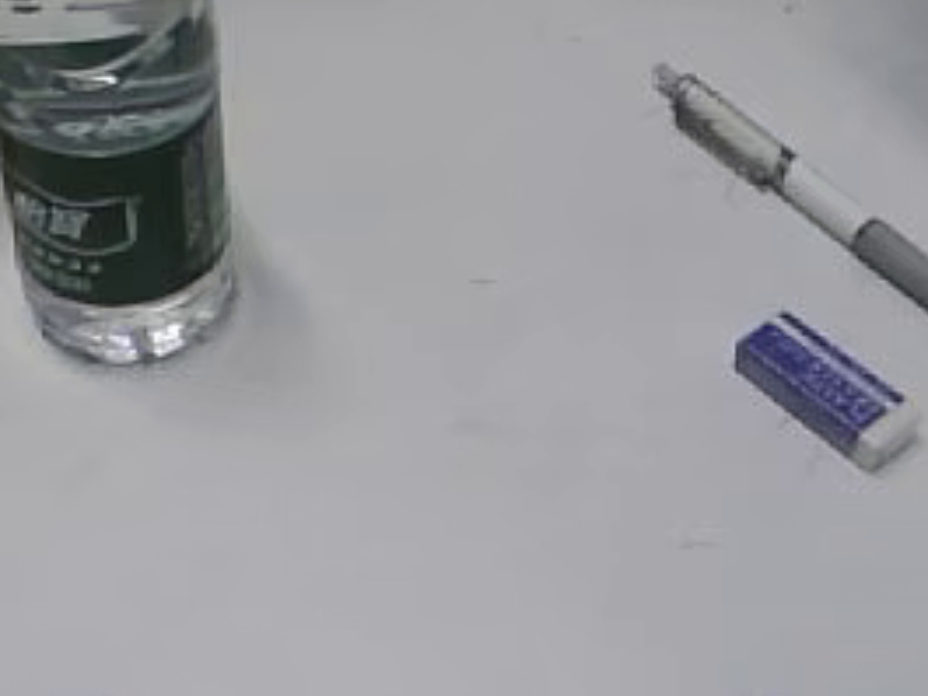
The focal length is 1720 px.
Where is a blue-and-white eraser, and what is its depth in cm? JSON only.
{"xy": [786, 358], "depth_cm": 46.7}
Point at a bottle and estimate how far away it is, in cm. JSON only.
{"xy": [92, 8], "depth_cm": 39.5}
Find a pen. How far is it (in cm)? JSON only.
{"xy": [709, 120], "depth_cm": 54.5}
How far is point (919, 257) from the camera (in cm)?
50.1
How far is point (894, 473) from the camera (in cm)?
45.7
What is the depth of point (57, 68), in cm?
40.1
